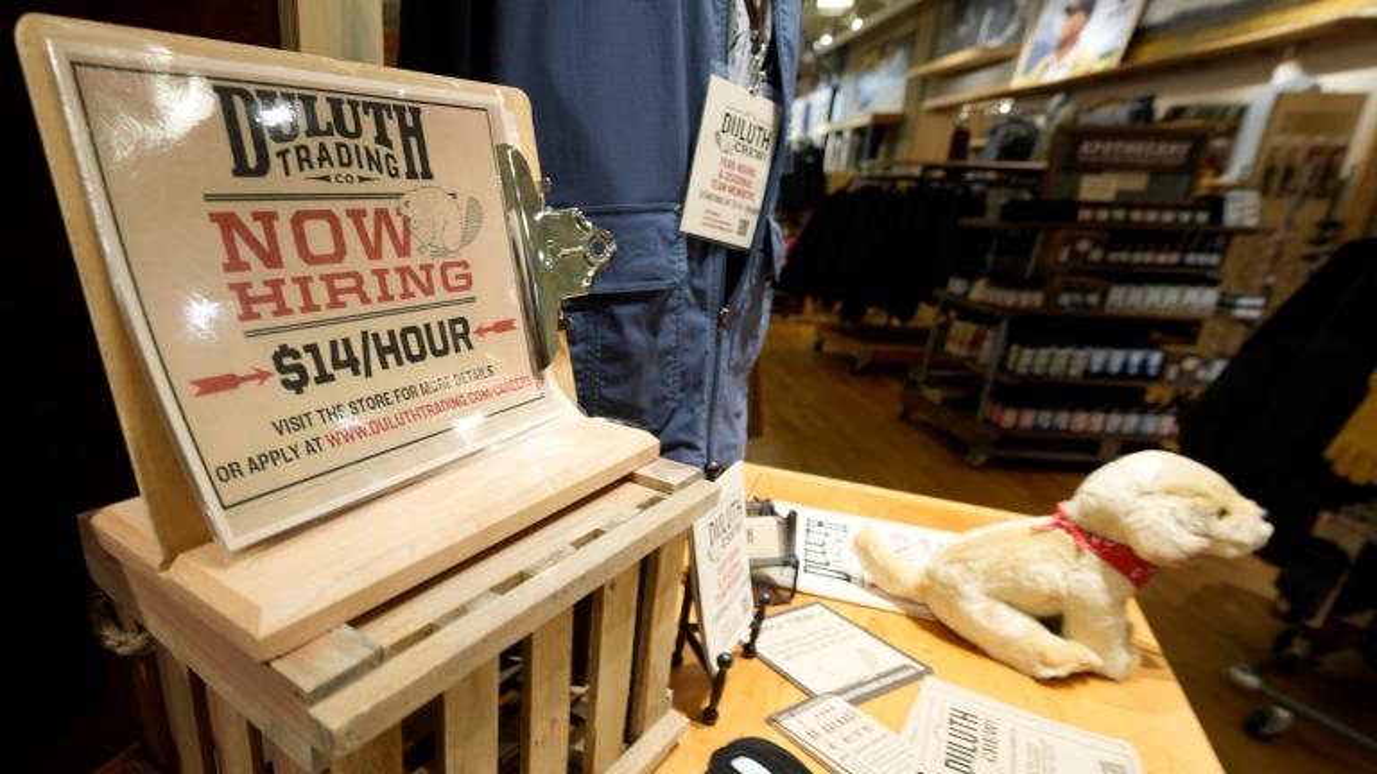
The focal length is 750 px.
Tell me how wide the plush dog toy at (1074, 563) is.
13.6 centimetres
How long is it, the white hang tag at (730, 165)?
13.5 centimetres
